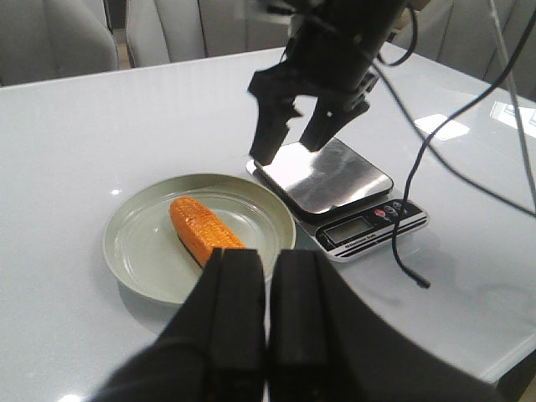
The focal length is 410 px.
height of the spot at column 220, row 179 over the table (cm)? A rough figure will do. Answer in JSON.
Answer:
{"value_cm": 3}
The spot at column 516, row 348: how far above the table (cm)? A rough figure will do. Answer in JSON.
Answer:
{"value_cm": 0}
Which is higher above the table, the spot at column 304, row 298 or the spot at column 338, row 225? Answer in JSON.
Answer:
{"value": "spot at column 304, row 298"}
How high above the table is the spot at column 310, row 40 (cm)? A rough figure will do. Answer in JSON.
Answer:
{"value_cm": 22}
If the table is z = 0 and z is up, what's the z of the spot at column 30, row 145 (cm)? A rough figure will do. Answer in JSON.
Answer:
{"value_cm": 0}
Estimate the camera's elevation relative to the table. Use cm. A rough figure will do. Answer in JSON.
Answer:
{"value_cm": 32}
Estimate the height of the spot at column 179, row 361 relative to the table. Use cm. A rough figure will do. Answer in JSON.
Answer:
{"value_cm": 26}
